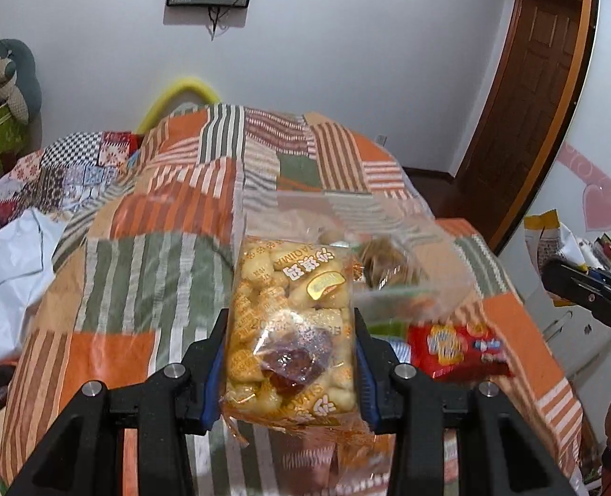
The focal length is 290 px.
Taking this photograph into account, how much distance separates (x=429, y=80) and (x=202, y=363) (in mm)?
2157

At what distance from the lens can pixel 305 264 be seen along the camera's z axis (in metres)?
0.110

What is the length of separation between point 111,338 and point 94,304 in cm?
5.1

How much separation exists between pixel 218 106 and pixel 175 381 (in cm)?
78.3

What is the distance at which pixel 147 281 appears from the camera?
0.281m

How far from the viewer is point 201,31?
1.058 metres

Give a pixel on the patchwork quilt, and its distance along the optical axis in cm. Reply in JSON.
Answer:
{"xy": [141, 267], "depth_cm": 28.9}

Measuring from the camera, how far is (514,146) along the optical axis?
1594 mm

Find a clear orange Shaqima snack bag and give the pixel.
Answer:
(291, 314)

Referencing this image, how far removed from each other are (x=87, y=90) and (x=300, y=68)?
3.865 ft

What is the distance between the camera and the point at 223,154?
21.47 inches

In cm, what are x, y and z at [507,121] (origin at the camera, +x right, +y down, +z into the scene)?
(152.1, -92.4, 161.4)

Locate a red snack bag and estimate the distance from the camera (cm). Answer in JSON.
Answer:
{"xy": [455, 347], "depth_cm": 26.0}

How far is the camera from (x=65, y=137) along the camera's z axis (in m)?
0.673

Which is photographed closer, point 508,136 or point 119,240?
point 119,240

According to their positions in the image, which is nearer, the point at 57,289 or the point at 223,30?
the point at 57,289

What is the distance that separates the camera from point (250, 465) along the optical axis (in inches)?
6.77

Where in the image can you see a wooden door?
(525, 103)

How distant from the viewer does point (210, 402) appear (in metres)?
0.069

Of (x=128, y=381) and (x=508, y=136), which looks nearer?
(x=128, y=381)

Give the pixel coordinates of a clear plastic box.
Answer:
(385,244)

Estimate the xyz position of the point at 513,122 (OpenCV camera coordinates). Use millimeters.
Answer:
(1539, -902, 1568)
